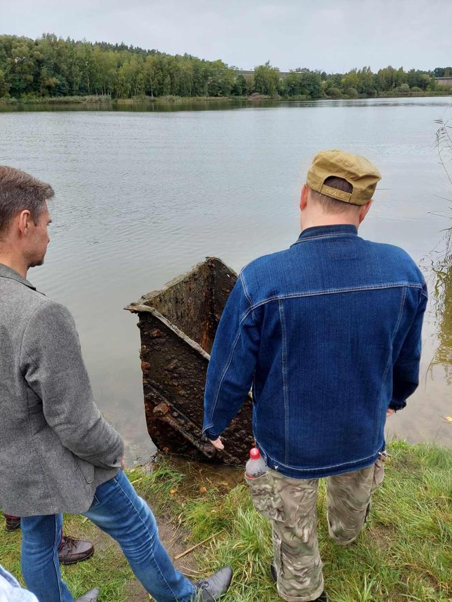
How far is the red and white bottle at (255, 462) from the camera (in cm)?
198.6
